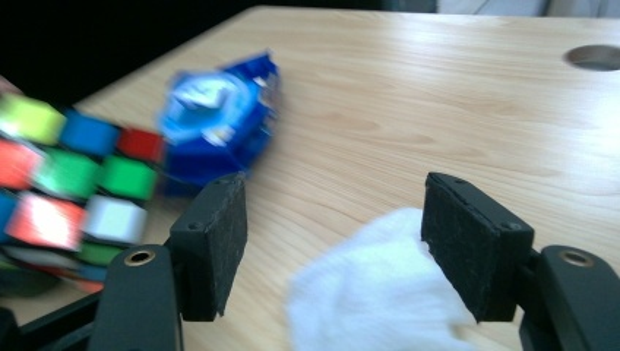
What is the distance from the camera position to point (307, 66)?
396 mm

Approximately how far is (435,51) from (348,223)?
24.8 cm

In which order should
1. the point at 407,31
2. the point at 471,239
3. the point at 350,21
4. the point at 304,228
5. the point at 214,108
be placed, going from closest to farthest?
the point at 471,239
the point at 304,228
the point at 214,108
the point at 407,31
the point at 350,21

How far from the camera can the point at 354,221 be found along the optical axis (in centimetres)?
21.7

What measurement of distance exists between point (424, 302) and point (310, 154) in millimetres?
150

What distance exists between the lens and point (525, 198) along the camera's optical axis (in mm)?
200

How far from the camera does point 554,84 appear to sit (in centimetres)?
27.2

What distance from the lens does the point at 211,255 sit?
0.070 metres

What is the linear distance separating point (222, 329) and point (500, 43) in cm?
37.8

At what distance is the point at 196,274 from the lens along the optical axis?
71 millimetres

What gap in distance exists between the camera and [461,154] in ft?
0.781

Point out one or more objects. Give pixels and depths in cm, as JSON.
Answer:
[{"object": "tissue", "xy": [373, 293], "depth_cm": 17.6}]

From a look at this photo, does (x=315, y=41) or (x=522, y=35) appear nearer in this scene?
(x=522, y=35)

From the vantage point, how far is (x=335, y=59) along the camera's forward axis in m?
0.394

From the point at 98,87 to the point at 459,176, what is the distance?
1.097 m

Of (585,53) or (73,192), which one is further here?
(585,53)

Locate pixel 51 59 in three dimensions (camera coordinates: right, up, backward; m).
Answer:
(-0.709, 0.321, -0.871)

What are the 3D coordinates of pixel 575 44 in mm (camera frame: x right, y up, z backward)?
(259, 127, -307)
